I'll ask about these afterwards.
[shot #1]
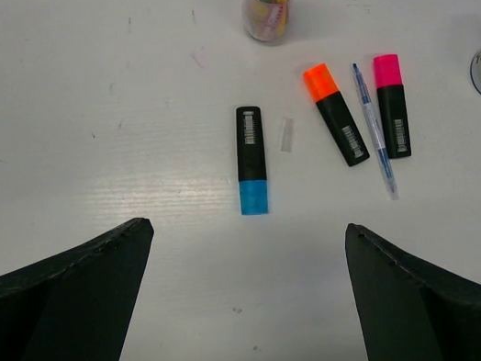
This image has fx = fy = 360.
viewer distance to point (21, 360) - 0.073 m
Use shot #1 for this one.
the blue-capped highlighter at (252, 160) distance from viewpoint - 0.344 m
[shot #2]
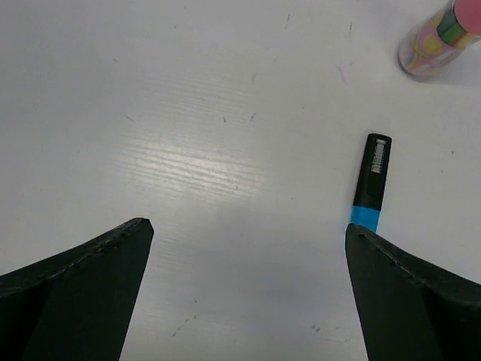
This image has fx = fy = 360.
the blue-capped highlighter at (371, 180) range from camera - 0.336 m
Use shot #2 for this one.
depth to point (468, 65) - 0.359 m
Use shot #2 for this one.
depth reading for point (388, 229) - 0.347 m
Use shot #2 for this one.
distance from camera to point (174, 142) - 0.346 m
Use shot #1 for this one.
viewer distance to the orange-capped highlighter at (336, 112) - 0.349 m
